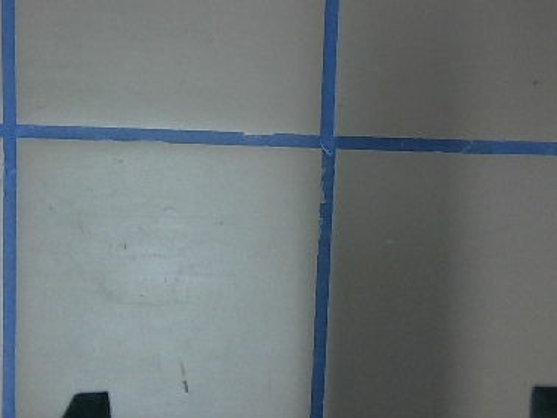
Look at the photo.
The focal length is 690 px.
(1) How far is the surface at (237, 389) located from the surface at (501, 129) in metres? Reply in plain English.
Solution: It comes to 0.282m.
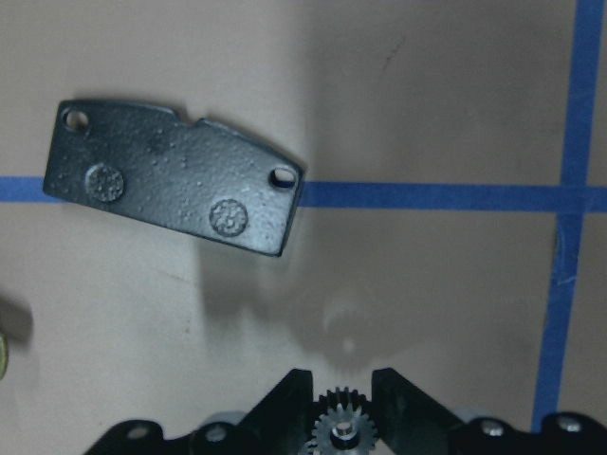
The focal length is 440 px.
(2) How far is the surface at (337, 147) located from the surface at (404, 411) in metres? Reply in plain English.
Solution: It comes to 0.093m.
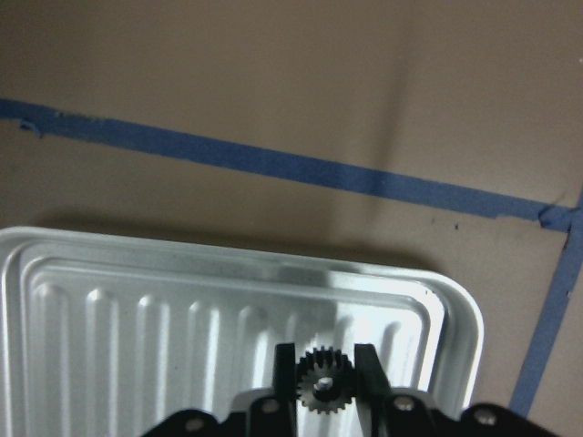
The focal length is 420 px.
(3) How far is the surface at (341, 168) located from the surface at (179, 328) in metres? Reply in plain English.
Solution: It comes to 0.092m.
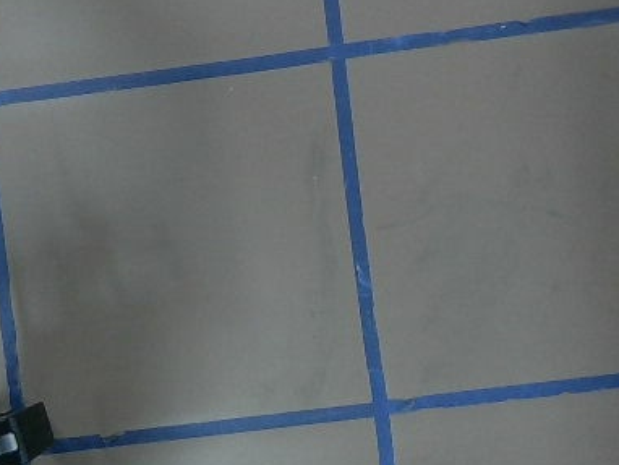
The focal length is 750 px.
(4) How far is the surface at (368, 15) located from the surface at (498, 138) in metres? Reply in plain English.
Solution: It comes to 0.119m.
